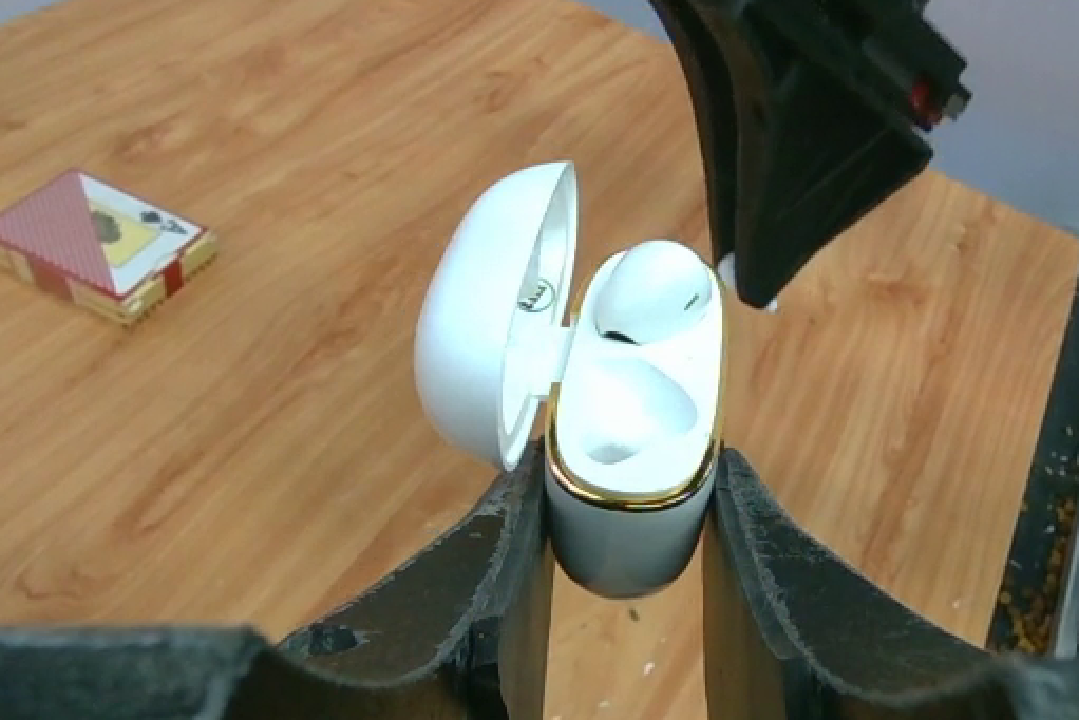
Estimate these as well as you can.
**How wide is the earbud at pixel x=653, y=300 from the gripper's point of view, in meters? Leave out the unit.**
0.014

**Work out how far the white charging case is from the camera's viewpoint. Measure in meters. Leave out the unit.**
0.117

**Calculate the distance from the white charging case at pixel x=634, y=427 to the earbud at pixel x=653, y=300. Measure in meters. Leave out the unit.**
0.022

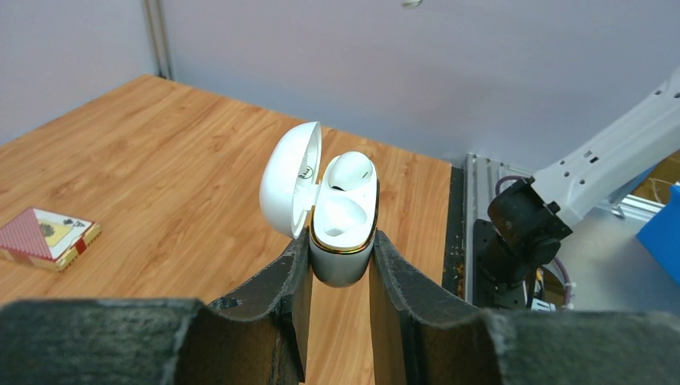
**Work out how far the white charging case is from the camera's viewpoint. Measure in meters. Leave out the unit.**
0.123

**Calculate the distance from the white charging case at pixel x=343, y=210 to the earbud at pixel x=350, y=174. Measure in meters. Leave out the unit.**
0.017

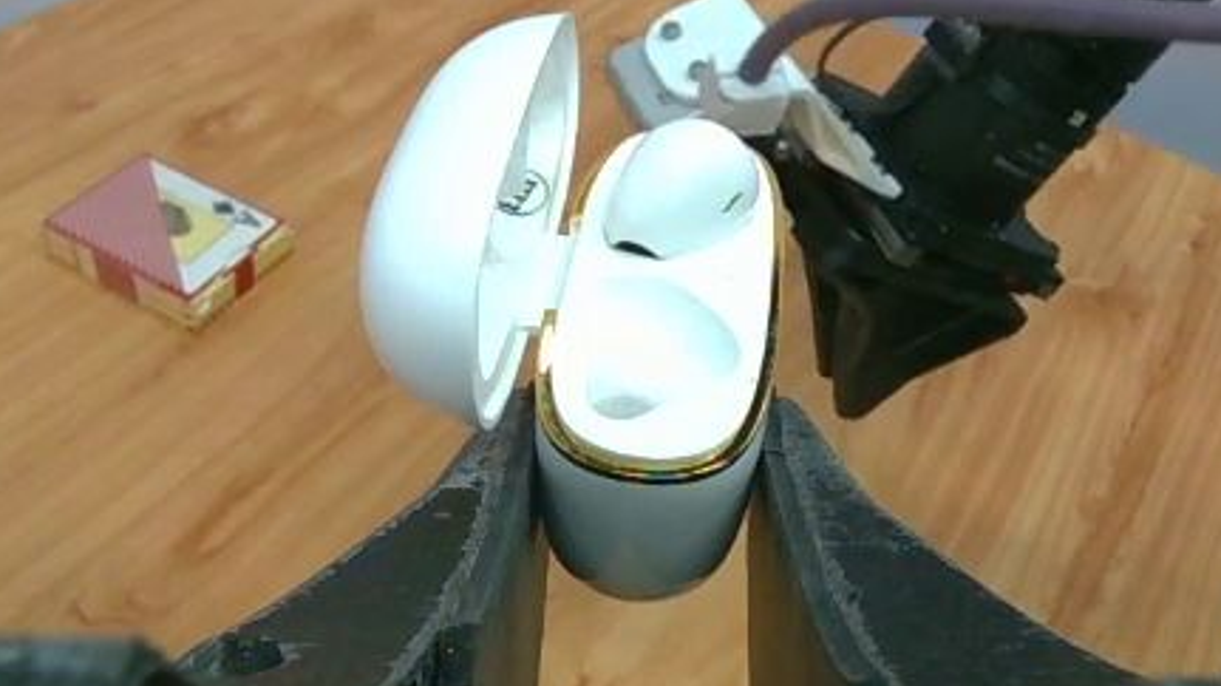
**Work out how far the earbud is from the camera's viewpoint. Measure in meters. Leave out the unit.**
0.132

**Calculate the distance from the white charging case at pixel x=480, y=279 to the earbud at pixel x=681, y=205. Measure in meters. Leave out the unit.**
0.029

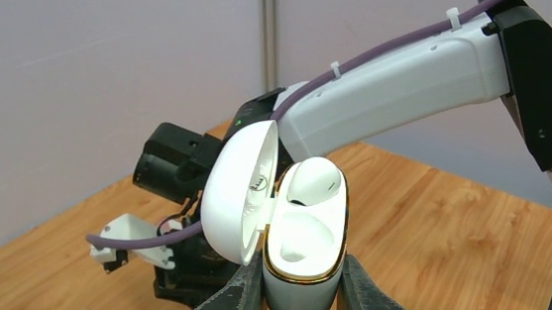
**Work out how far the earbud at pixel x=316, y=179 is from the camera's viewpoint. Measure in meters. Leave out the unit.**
0.132

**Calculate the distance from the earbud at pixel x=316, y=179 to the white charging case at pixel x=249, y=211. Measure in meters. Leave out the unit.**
0.027

